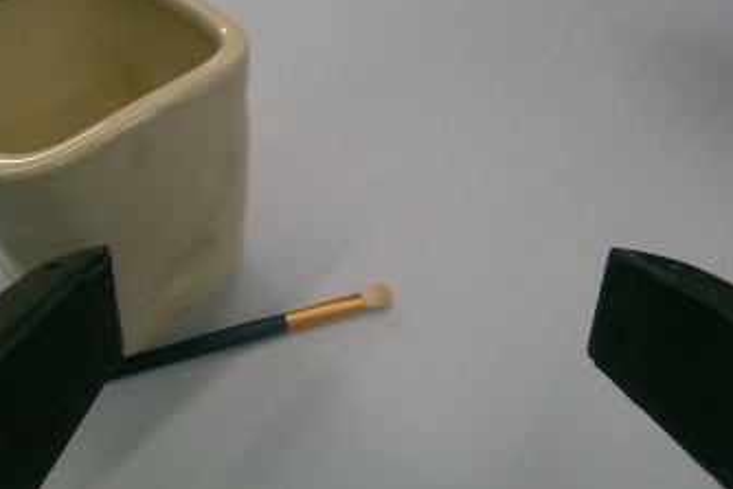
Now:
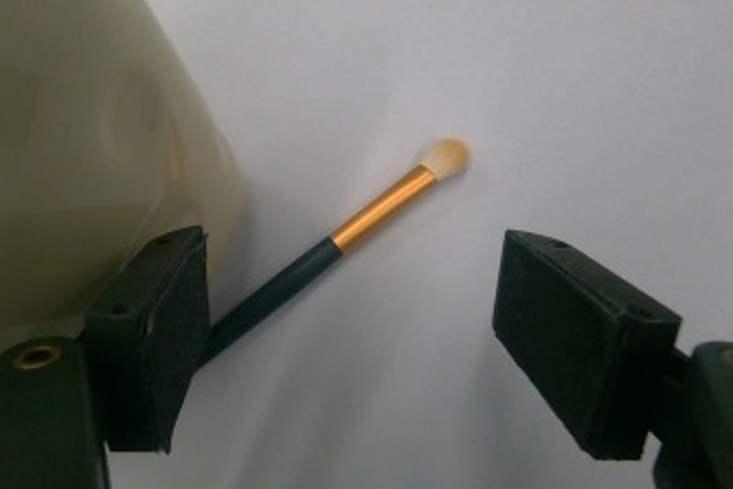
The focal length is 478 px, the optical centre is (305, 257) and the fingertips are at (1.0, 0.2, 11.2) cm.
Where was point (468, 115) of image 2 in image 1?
[400, 276]
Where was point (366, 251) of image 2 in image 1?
[305, 334]
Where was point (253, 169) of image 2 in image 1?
[250, 257]
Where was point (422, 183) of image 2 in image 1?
[356, 304]
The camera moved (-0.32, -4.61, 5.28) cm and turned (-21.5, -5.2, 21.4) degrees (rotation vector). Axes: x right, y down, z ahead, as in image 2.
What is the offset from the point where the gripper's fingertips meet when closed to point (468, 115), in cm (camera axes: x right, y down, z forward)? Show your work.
In image 1: (400, 276)
Lens distortion: small
Without the rotation = (400, 276) rotated by (21.5, 5.2, -21.4) degrees = (419, 43)
Shift in y = 43 - 115 = -72 px
Pixels from centre = 43 - 257 = -214 px
Depth = (focal length * move down - pixels from centre * move ahead) / shift = (478 * (-4.61) - (-214) * 5.28) / (-72) = (-2203.58 - (-1129.92)) / (-72) = -1073.66 / (-72) = 14.9 cm
Right of the camera = (x - centre x) * depth / focal length = (468 - 305) * 14.9 / 478 = 5.1 cm
Down from the camera = (y - centre y) * depth / focal length = (115 - 257) * 14.9 / 478 = -4.4 cm
Offset = (right, down, depth) - fingertips = (5.1, -4.4, 14.9) - (1.0, 0.2, 11.2) = (4.1, -4.6, 3.7) cm
Between the fingers? no
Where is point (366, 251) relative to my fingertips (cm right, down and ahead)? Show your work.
In image 1: (305, 334)
Lens distortion: small
Without the rotation = (305, 334) rotated by (21.5, 5.2, -21.4) degrees = (343, 143)
Shift in y = 143 - 251 = -108 px
Pixels from centre = 143 - 257 = -114 px
Depth = (focal length * move down - pixels from centre * move ahead) / shift = (478 * (-4.61) - (-114) * 5.28) / (-108) = (-2203.58 - (-601.92)) / (-108) = -1601.66 / (-108) = 14.8 cm
Right of the camera = (x - centre x) * depth / focal length = (366 - 305) * 14.8 / 478 = 1.9 cm
Down from the camera = (y - centre y) * depth / focal length = (251 - 257) * 14.8 / 478 = -0.2 cm
Offset = (right, down, depth) - fingertips = (1.9, -0.2, 14.8) - (1.0, 0.2, 11.2) = (0.9, -0.4, 3.6) cm
Between the fingers? no
